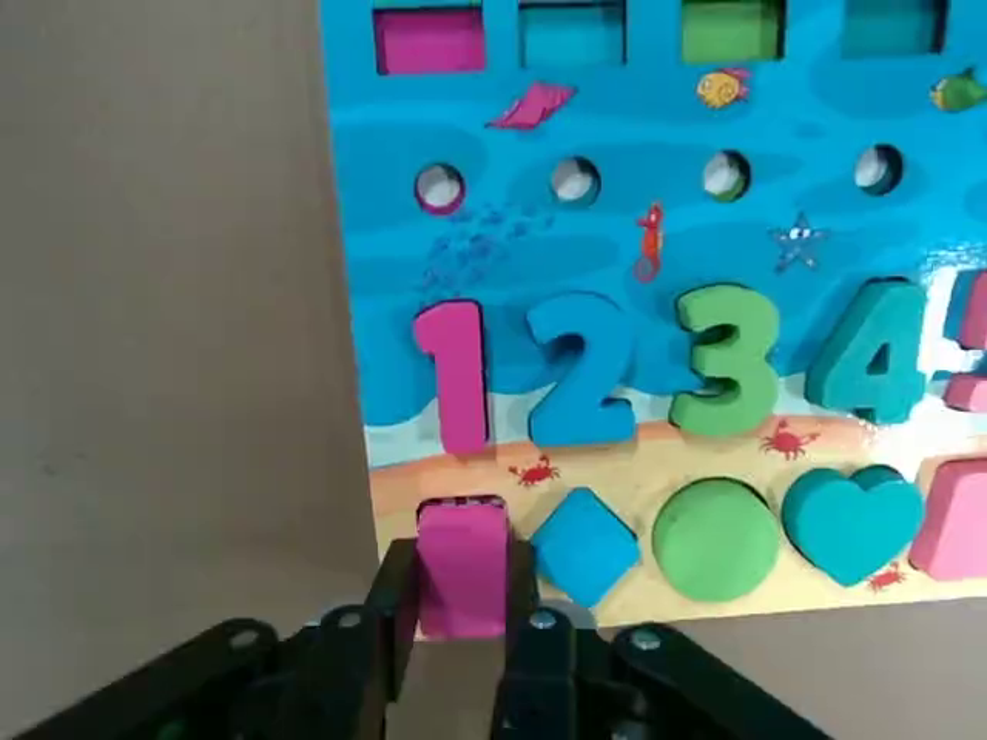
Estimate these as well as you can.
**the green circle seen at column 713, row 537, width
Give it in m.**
about 0.035 m

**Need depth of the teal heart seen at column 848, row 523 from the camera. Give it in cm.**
about 16.6 cm

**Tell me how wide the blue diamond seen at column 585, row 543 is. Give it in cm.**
about 2.8 cm

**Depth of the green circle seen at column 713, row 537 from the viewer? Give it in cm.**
about 16.6 cm

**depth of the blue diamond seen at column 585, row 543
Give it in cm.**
about 16.5 cm

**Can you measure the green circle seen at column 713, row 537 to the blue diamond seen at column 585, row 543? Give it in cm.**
about 3.6 cm

